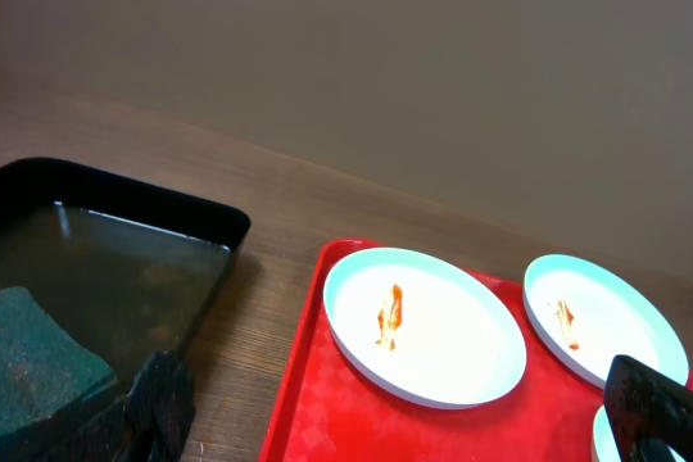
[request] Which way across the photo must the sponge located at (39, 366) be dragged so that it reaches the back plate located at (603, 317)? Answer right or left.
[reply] Right
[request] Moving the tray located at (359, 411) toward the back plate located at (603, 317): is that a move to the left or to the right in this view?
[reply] Right
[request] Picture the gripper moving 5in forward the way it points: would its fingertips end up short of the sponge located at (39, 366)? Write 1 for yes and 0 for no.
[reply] 0
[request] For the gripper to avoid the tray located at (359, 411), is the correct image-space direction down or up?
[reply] Up
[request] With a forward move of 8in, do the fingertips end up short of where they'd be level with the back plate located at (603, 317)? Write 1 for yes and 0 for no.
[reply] 1
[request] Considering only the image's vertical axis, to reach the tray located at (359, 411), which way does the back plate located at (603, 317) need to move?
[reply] Down
